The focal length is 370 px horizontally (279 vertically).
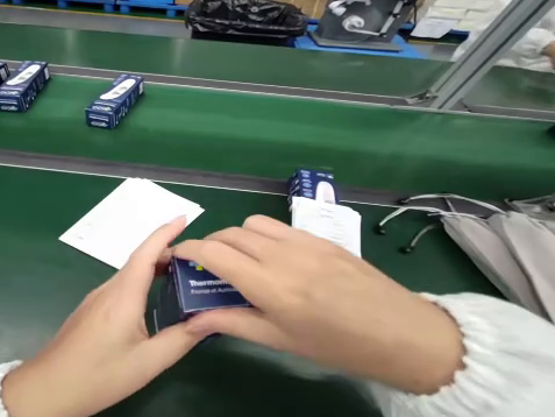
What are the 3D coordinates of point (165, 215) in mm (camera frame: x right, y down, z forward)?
(-136, 17, 463)

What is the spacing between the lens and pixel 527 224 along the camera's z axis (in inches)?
21.25

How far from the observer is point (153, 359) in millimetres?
235

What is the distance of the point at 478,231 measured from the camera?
54.7 centimetres

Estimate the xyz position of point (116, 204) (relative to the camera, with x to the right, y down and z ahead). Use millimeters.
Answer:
(-198, 1, 448)

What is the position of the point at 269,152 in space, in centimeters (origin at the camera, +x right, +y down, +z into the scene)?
(-1.0, -12.8, 66.8)

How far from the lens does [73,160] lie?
0.471 metres

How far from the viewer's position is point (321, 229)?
1.490ft

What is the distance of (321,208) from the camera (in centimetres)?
47.6

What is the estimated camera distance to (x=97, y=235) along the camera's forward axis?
416 millimetres

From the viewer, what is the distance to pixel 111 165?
1.595 feet

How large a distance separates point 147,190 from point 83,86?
0.364 meters

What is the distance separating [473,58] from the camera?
0.766 metres
